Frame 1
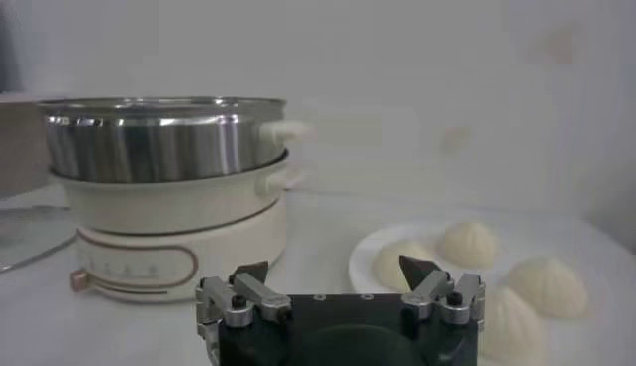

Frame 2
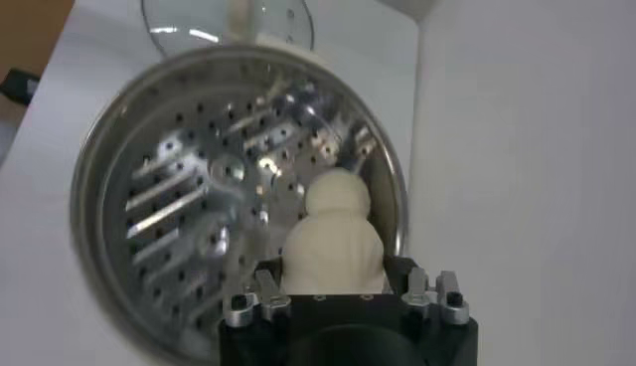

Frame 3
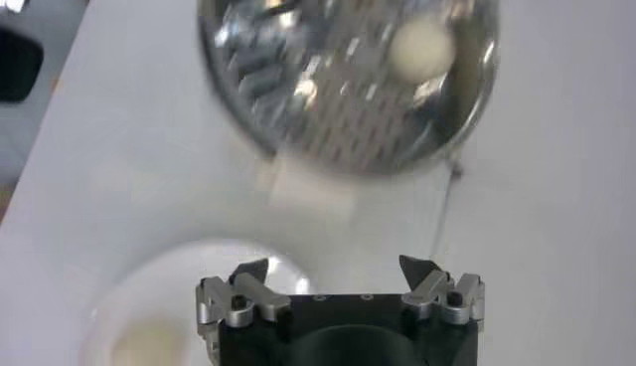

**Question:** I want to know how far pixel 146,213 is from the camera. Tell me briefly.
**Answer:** Roughly 42.0 cm.

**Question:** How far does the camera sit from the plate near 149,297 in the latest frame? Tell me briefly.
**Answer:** Approximately 41.0 cm.

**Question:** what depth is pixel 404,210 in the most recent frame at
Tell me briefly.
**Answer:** 55.4 cm.

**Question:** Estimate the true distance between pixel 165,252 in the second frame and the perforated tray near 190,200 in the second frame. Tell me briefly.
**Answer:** About 5.5 cm.

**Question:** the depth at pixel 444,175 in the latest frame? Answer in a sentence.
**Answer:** That's 58.2 cm.

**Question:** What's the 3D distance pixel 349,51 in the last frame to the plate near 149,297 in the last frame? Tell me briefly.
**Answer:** Approximately 38.3 cm.

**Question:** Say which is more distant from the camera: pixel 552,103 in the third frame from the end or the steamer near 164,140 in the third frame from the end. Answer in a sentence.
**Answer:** Pixel 552,103 in the third frame from the end is further.

